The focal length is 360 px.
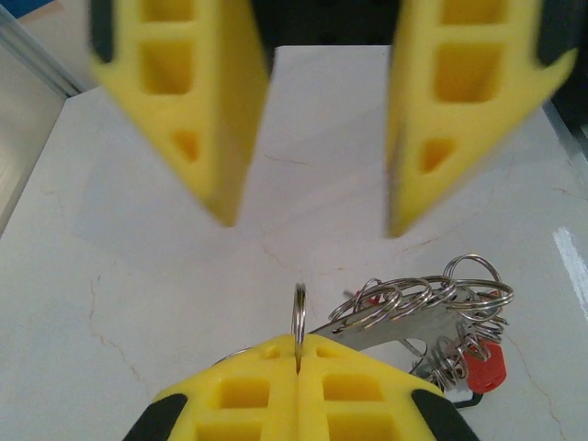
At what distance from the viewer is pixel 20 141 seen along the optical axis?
627 mm

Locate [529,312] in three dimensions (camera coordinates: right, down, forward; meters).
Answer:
(0.159, 0.063, 0.242)

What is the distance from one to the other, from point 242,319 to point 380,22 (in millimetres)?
266

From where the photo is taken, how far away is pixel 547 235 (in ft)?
0.858

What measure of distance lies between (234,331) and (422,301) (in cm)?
21.5

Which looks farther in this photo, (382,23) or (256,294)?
(256,294)

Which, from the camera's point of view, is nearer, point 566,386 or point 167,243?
point 566,386

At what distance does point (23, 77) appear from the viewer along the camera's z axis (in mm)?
654

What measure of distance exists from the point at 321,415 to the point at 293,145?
14.35 inches

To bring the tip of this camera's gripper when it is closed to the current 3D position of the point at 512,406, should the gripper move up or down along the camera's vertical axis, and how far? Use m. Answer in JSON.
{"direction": "down", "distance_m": 0.080}

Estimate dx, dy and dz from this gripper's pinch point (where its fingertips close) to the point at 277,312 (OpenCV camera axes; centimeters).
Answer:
(-1.6, 4.5, 21.6)

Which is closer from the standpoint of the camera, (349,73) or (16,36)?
(349,73)

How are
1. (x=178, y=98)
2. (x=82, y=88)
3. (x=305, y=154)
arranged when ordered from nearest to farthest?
(x=178, y=98), (x=305, y=154), (x=82, y=88)

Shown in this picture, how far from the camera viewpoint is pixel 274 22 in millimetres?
114

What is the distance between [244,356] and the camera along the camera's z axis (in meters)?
0.078

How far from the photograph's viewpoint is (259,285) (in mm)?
330

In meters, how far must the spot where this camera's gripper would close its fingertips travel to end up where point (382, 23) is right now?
0.101

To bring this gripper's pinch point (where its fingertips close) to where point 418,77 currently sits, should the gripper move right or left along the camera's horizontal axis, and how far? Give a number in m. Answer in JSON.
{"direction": "right", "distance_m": 0.020}

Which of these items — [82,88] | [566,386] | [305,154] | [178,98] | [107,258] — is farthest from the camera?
[82,88]

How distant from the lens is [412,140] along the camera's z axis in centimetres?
6.2

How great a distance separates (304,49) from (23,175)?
0.519 meters

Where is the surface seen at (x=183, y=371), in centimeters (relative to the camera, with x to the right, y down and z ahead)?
(-9.7, 13.3, 31.5)

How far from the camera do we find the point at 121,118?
575 mm

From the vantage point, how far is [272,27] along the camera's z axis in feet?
0.380

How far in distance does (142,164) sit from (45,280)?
18.8 centimetres

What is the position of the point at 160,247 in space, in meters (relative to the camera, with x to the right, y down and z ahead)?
(-0.149, 0.031, 0.400)

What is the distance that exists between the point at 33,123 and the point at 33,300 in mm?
387
